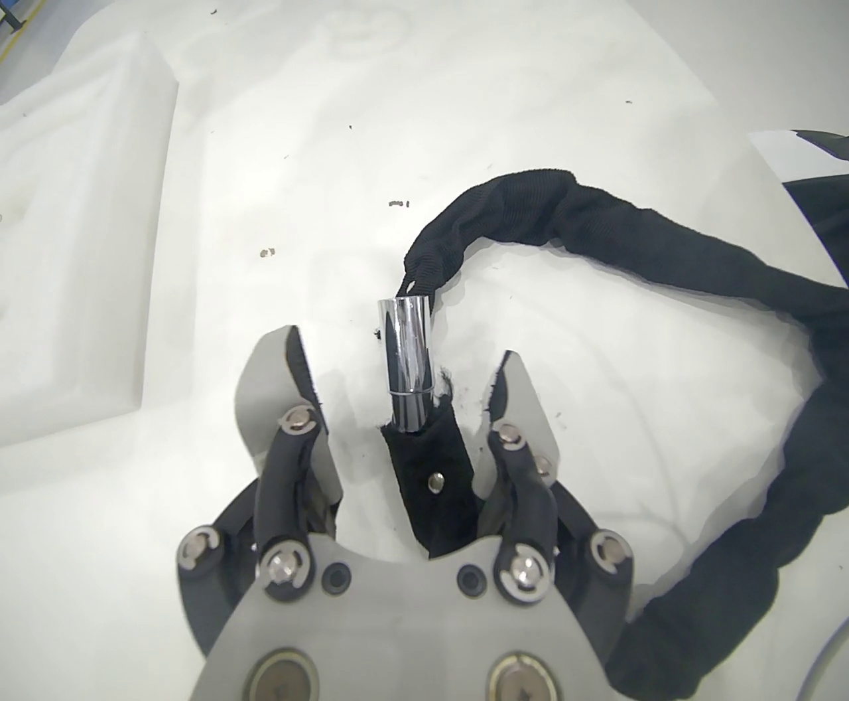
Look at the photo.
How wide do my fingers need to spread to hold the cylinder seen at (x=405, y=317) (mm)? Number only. 16
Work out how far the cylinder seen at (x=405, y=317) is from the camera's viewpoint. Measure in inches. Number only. 4.4
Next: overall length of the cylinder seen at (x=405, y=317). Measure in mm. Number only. 48
